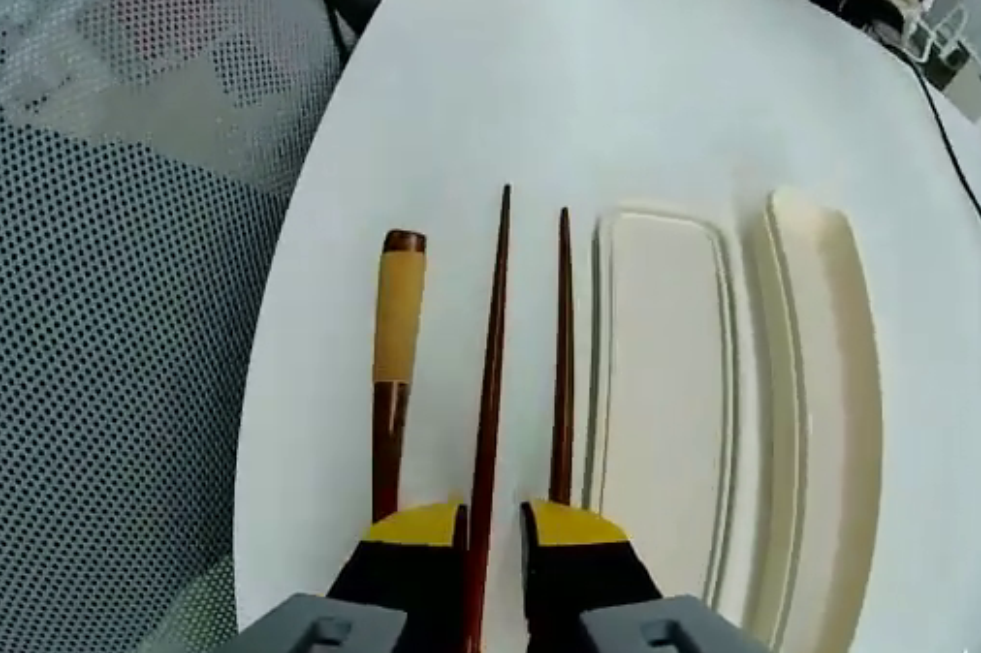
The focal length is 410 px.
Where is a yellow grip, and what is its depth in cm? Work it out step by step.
Position in the image: (400, 276)
Edges: (390, 380), (404, 253)
Size in the image = √((404 - 390)² + (380 - 253)²) = 128 px
Real size ≈ 4.5 cm
Distance from the camera = focal length · real size / size in the image = 410 · 4.5 / 128 = 14.4 cm
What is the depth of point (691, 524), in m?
0.119
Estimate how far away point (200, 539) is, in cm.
12.8
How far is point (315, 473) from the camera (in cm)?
12.7
